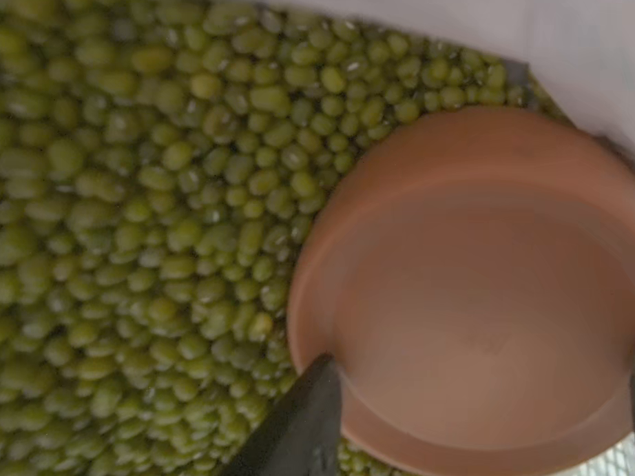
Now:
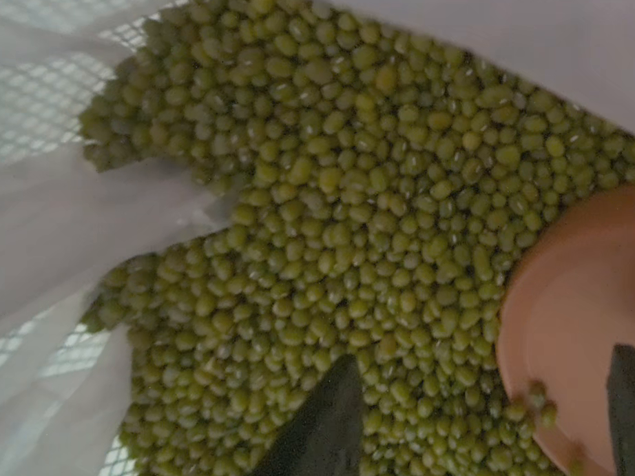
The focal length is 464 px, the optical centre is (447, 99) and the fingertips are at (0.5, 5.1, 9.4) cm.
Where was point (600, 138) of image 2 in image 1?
[390, 63]
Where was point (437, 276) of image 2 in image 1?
[198, 266]
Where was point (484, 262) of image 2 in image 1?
[255, 241]
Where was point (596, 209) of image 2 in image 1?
[396, 153]
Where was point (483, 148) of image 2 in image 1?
[229, 89]
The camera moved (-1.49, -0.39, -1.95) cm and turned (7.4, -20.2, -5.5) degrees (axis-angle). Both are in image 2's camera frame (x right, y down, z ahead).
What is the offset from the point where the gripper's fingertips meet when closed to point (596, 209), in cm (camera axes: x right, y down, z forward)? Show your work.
Same point in image 1: (396, 153)
Lens distortion: small
Without the rotation = (396, 153) rotated by (-7.4, 20.2, 5.5) degrees = (554, 220)
Disparity in x = 554 - 596 = -42 px
Pixels from centre = 554 - 447 = 107 px
Depth = (focal length * move right - pixels from centre * move ahead) / disparity = (464 * (-1.49) - 107 * (-1.95)) / (-42) = (-691.36 - (-208.65)) / (-42) = -482.71 / (-42) = 11.5 cm
Right of the camera: about 3.7 cm
Down from the camera: about 2.5 cm
From the fingertips = (right, down, depth) - fingertips = (3.7, 2.5, 11.5) - (0.5, 5.1, 9.4) = (3.2, -2.6, 2.1) cm
Between the fingers? no
